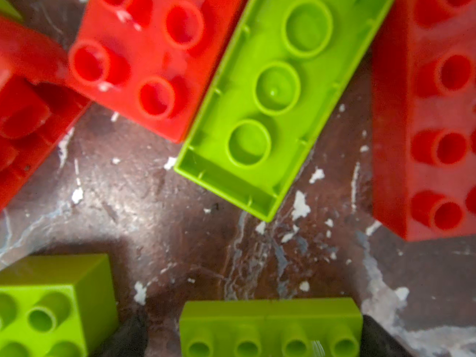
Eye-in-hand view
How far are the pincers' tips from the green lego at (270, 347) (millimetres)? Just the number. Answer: 14
